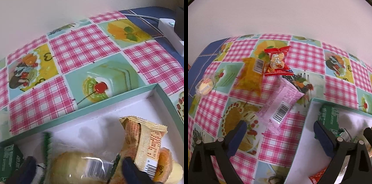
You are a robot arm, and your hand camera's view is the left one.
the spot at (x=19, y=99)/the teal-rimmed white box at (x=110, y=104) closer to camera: teal-rimmed white box at (x=110, y=104)
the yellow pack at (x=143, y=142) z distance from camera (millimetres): 119
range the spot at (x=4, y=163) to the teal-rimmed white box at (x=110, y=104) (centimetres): 16.9
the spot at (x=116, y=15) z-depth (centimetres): 33.7
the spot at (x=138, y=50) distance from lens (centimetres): 24.9
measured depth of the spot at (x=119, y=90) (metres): 0.207
